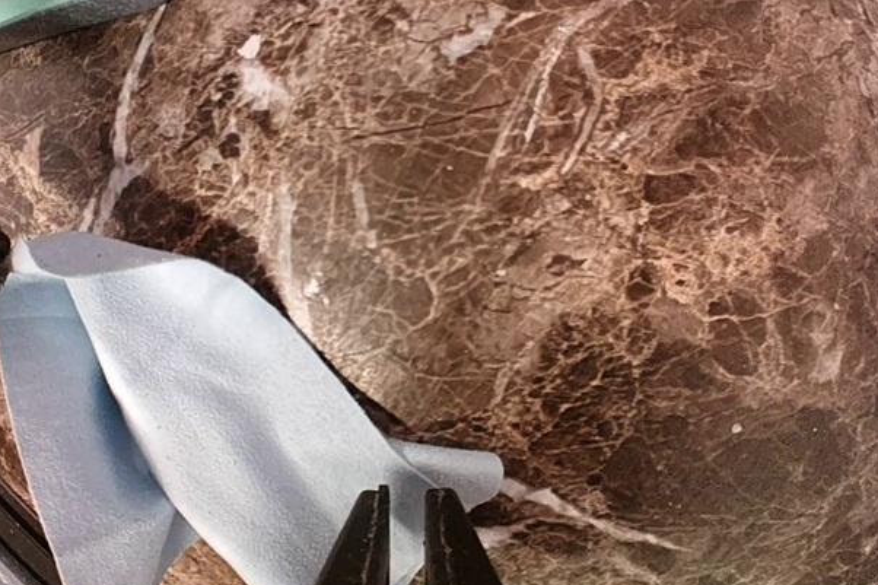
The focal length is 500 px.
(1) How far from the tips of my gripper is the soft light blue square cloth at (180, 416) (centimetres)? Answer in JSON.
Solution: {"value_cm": 5.1}
